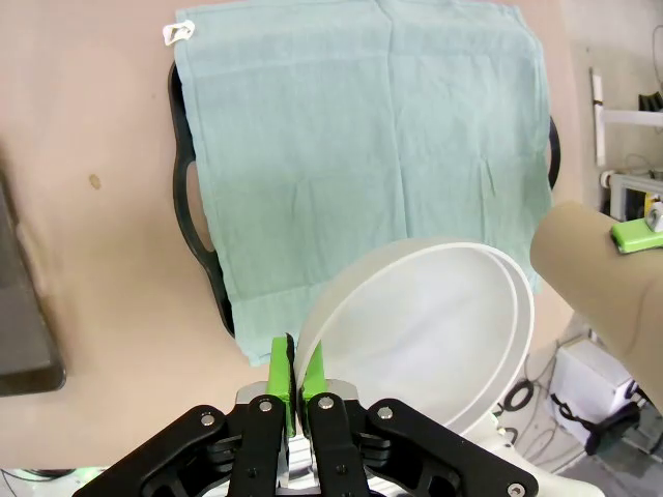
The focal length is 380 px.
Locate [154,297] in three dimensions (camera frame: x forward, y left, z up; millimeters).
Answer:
(354, 177, -44)

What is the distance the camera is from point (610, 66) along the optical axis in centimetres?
142.7

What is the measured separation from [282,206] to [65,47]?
0.278 m

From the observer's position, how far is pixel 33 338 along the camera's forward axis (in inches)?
12.84

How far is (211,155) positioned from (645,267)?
0.334 meters

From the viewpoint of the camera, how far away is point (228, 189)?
1.085ft

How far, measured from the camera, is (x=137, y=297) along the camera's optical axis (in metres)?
0.349

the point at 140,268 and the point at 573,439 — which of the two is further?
the point at 573,439

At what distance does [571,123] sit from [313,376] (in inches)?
19.33

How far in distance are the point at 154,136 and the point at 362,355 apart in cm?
27.6

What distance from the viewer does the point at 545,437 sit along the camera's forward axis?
2.132 metres

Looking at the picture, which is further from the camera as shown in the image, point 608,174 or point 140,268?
point 608,174

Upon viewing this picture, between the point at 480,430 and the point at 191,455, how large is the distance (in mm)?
601

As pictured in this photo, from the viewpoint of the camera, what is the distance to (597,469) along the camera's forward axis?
2.267 metres

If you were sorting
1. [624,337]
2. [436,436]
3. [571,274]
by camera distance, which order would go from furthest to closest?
[571,274] > [624,337] > [436,436]

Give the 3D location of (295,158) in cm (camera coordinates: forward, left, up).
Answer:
(33.9, 3.1, 8.8)

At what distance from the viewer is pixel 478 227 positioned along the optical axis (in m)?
0.410

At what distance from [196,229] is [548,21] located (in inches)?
19.71

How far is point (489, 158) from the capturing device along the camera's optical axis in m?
0.386

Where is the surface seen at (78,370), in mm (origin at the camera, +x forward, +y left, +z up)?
(353, 290, -134)

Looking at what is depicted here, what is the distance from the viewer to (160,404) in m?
0.389

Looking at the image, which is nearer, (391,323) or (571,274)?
(391,323)

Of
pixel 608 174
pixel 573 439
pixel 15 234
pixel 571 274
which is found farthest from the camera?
pixel 573 439
